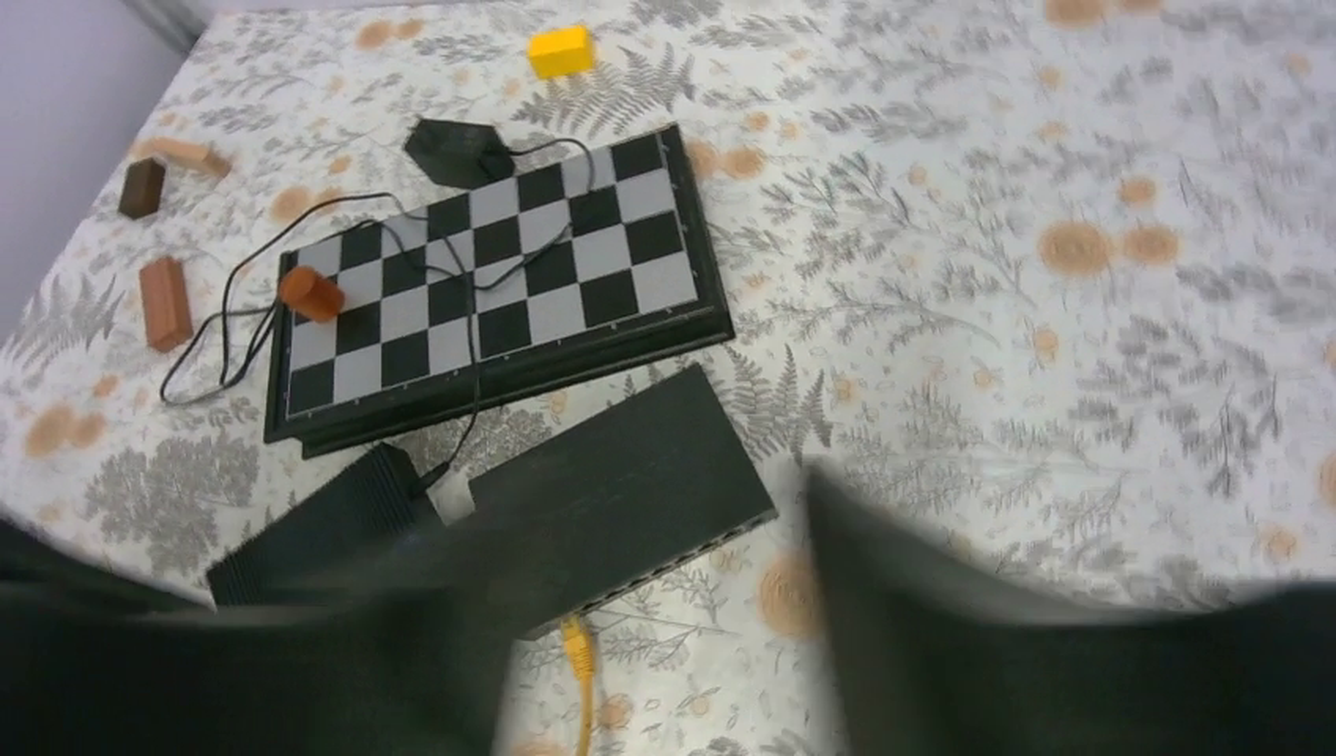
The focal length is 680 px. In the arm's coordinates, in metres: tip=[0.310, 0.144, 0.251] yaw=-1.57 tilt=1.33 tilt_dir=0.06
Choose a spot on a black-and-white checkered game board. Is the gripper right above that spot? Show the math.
Black-and-white checkered game board: at (489, 268)
Where the gripper would land: (782, 613)
Offset right in the image: about -0.176 m
Offset up in the image: about 0.223 m
Image right, in the arm's axes = (cos(yaw), sin(yaw)) = (cos(-1.57), sin(-1.57)) = (0.001, -1.000)
Image up, in the arm's axes = (-sin(yaw), cos(yaw)) = (1.000, 0.001)
Move = offset right * image right + offset up * image up = -0.176 * (0.001, -1.000) + 0.223 * (1.000, 0.001) = (0.223, 0.176) m
Target = tip + move = (0.310, 0.144) + (0.223, 0.176) = (0.533, 0.320) m
Length of the move = sqrt(0.223^2 + 0.176^2) = 0.284 m
Lined up (within 0.02 m)? 0.284 >= 0.02, so no
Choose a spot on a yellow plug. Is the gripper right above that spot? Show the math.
Yellow plug: at (577, 638)
Where the gripper would land: (782, 613)
Offset right in the image: about -0.110 m
Offset up in the image: about -0.011 m
Image right, in the arm's axes = (cos(yaw), sin(yaw)) = (cos(-1.57), sin(-1.57)) = (0.001, -1.000)
Image up, in the arm's axes = (-sin(yaw), cos(yaw)) = (1.000, 0.001)
Move = offset right * image right + offset up * image up = -0.110 * (0.001, -1.000) + (-0.011) * (1.000, 0.001) = (-0.011, 0.110) m
Target = tip + move = (0.310, 0.144) + (-0.011, 0.110) = (0.299, 0.254) m
Length of the move = sqrt((-0.011)^2 + 0.110^2) = 0.111 m
Lined up (within 0.02 m)? 0.111 >= 0.02, so no
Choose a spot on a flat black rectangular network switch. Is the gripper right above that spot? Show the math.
Flat black rectangular network switch: at (630, 496)
Where the gripper would land: (782, 613)
Offset right in the image: about -0.078 m
Offset up in the image: about 0.063 m
Image right, in the arm's axes = (cos(yaw), sin(yaw)) = (cos(-1.57), sin(-1.57)) = (0.001, -1.000)
Image up, in the arm's axes = (-sin(yaw), cos(yaw)) = (1.000, 0.001)
Move = offset right * image right + offset up * image up = -0.078 * (0.001, -1.000) + 0.063 * (1.000, 0.001) = (0.063, 0.078) m
Target = tip + move = (0.310, 0.144) + (0.063, 0.078) = (0.373, 0.222) m
Length of the move = sqrt(0.063^2 + 0.078^2) = 0.100 m
Lined up (within 0.02 m)? 0.100 >= 0.02, so no
